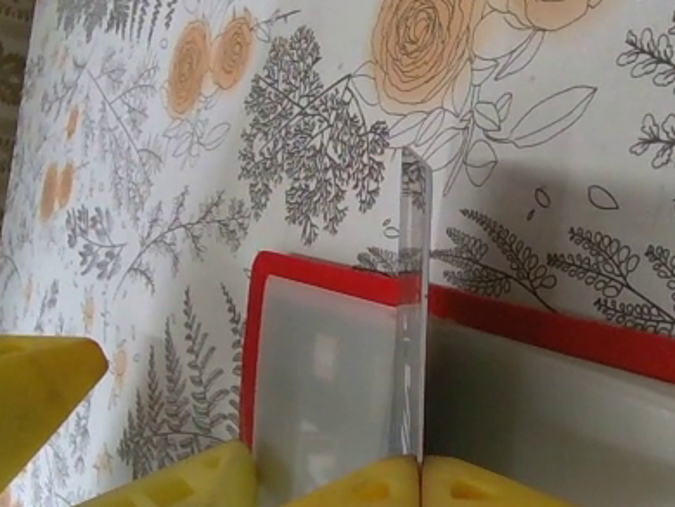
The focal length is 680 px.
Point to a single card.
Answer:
(412, 289)

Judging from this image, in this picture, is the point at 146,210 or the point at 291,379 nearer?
the point at 291,379

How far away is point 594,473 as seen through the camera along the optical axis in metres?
0.105

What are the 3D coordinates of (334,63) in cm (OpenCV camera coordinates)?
(0.0, -5.4, 19.0)

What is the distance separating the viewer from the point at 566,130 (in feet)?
0.399

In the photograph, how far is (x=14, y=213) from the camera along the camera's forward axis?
53.9 cm

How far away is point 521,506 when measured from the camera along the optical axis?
0.074 meters

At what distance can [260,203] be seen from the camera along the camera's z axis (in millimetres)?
216

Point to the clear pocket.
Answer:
(597, 462)

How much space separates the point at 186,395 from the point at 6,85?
1.664 ft

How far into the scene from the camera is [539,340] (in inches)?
4.66

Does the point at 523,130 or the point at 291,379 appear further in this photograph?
the point at 291,379

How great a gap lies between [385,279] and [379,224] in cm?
1.8

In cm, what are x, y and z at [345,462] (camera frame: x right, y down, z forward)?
(0.2, 4.8, 15.6)

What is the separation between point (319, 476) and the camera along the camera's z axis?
0.165m

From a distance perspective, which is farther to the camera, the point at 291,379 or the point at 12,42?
the point at 12,42

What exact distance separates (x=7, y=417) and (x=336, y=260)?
138 mm

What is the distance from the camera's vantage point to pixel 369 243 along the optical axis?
0.168 meters

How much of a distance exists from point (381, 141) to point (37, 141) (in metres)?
0.409
